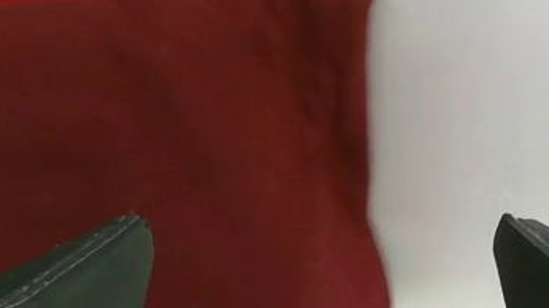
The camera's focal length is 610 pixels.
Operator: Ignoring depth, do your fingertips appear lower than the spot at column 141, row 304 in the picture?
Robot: Nope.
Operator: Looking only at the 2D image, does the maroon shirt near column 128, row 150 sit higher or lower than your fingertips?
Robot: The maroon shirt near column 128, row 150 is higher in the 2D image.
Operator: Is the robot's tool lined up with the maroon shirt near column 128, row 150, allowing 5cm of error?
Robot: nope
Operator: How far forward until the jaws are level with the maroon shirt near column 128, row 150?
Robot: Looks like 2.8in.
